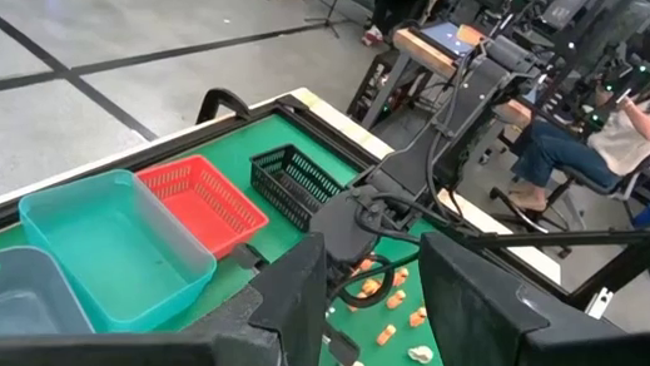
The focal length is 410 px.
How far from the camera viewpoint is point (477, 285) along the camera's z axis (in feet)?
0.242

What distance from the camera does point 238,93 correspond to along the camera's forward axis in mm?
2678

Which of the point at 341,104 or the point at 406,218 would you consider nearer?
the point at 406,218

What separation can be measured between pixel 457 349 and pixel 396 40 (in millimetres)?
2146

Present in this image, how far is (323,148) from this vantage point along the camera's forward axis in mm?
875

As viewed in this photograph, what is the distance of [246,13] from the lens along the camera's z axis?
3852 mm

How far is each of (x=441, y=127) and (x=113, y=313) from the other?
42.2 centimetres

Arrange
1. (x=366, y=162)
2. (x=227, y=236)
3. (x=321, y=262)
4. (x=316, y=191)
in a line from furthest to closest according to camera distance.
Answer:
(x=366, y=162) → (x=316, y=191) → (x=227, y=236) → (x=321, y=262)

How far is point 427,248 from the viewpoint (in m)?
0.099

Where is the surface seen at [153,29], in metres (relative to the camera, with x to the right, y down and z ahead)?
(-1.196, -1.072, 2.851)

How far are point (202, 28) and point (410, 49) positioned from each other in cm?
187.3

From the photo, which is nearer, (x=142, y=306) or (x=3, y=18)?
(x=142, y=306)

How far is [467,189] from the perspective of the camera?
9.378 feet

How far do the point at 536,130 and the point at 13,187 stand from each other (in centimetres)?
260.1

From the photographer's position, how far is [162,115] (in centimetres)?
216.7

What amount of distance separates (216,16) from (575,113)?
284.7 cm

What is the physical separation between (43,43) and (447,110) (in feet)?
8.161

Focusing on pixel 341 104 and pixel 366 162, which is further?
pixel 341 104

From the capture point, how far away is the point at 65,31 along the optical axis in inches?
93.51

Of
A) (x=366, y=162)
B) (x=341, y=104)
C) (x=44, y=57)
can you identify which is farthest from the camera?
(x=341, y=104)

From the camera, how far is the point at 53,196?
0.456m

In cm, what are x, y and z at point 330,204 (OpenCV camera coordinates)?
(0.5, 2.1, 39.8)

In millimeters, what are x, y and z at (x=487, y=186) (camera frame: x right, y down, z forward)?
(1234, 23, 3037)
